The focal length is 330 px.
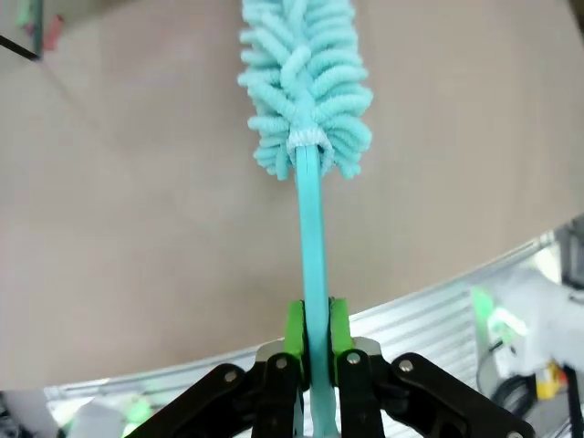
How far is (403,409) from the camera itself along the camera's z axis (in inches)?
3.65

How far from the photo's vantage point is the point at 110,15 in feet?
0.918

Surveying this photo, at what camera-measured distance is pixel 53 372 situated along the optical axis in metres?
0.316

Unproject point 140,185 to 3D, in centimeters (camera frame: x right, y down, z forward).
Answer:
(-15.8, -4.0, 30.9)

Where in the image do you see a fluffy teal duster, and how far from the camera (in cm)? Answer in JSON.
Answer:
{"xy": [305, 88], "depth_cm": 12.2}

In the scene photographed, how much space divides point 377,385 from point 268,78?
11.8 cm

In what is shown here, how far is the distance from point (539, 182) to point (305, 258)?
403 millimetres

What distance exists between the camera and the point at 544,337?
403 mm

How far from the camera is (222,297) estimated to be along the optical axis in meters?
0.330

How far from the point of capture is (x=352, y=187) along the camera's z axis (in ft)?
1.089

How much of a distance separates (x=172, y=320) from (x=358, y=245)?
0.698 feet

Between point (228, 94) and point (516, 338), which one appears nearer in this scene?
point (228, 94)

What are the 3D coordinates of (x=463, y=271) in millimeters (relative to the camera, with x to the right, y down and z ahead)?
(197, 55, 358)

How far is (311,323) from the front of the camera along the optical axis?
12.5cm

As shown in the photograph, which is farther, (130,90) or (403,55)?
(403,55)

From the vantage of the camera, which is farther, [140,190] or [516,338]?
[516,338]

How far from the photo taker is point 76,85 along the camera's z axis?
0.939 ft

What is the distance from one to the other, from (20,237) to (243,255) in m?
0.277
